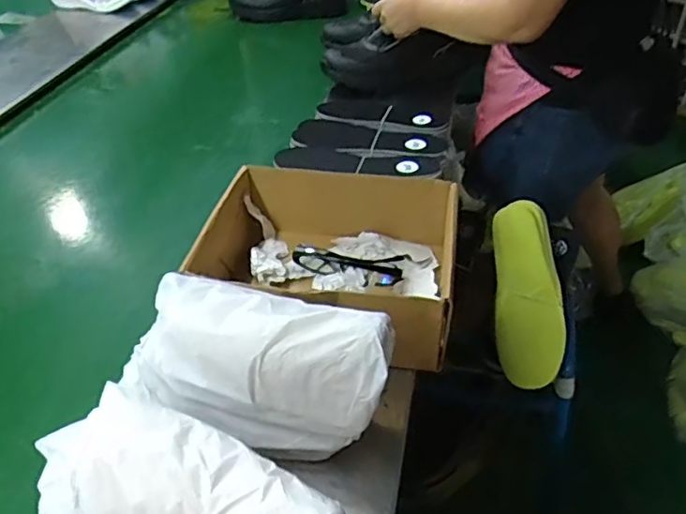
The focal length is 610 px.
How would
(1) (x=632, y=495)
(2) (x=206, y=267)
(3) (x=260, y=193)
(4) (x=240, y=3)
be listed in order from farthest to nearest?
(4) (x=240, y=3) → (1) (x=632, y=495) → (3) (x=260, y=193) → (2) (x=206, y=267)

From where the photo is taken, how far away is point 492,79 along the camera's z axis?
1.087m

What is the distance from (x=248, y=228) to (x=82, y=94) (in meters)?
0.672

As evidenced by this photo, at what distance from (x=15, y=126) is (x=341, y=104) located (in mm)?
584

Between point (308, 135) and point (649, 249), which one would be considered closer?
point (308, 135)

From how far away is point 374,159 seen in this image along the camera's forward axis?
78.7 centimetres

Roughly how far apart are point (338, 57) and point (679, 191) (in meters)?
1.199

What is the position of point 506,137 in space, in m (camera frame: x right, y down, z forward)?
(0.293, -0.214, 1.094)

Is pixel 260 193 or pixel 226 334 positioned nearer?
pixel 226 334

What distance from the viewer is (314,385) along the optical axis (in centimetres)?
48.3

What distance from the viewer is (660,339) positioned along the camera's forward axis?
1561 mm

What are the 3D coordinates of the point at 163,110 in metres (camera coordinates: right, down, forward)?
(-0.343, -0.280, 1.165)

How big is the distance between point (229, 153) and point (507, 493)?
0.994 metres

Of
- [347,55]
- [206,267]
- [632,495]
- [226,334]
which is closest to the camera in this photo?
[226,334]

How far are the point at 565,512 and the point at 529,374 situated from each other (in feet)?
2.255

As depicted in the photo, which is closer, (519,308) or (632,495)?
(519,308)

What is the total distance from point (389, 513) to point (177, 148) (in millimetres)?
717

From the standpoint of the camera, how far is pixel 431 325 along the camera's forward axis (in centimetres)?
58.9

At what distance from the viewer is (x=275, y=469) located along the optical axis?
0.413 metres

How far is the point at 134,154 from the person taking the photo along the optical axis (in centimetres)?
100.1

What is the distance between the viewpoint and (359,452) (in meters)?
0.564

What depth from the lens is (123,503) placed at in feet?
1.311

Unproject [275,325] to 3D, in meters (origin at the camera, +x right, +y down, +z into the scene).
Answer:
(-0.054, 0.054, 0.483)
